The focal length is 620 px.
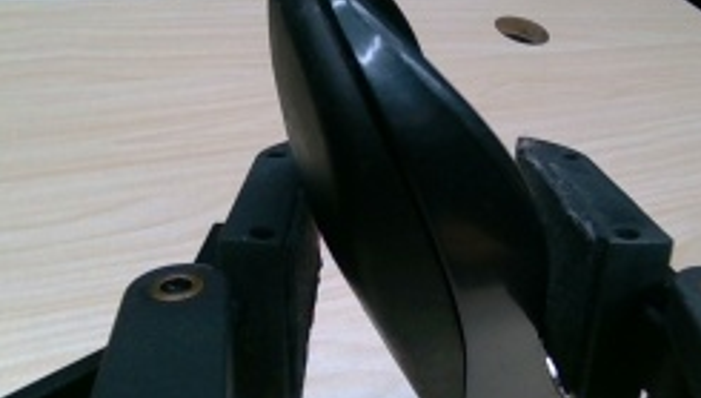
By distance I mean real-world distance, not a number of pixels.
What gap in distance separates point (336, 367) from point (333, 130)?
0.721 feet

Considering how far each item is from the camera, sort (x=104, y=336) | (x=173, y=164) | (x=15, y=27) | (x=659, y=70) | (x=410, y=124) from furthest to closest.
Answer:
(x=659, y=70) > (x=15, y=27) > (x=173, y=164) > (x=104, y=336) > (x=410, y=124)

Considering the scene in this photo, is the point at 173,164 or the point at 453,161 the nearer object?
the point at 453,161

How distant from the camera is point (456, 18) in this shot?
53.4 cm

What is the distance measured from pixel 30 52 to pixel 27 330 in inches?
8.33

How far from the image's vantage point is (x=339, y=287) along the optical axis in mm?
306

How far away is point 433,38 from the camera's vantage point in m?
0.502

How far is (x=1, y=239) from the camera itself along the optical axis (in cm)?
29.5

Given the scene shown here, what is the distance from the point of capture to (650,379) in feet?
0.258

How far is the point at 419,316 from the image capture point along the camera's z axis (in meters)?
0.084

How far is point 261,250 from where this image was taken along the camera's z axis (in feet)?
0.256

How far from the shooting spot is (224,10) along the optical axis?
1.560 ft

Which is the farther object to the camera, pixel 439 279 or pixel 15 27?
pixel 15 27

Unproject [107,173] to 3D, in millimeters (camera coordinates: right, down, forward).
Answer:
(-130, -14, 335)

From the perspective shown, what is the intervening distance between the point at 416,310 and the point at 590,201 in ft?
0.096

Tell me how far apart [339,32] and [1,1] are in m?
0.456

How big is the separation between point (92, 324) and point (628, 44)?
0.507 metres

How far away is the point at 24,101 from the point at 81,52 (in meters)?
0.060

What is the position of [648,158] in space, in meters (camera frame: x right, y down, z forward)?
(0.211, -0.029, 0.430)

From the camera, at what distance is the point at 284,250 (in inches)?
3.12

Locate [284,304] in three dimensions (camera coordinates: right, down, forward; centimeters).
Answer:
(-0.8, 1.4, 8.1)

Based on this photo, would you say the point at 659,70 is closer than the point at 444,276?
No

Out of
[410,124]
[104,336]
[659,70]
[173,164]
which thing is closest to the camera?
[410,124]
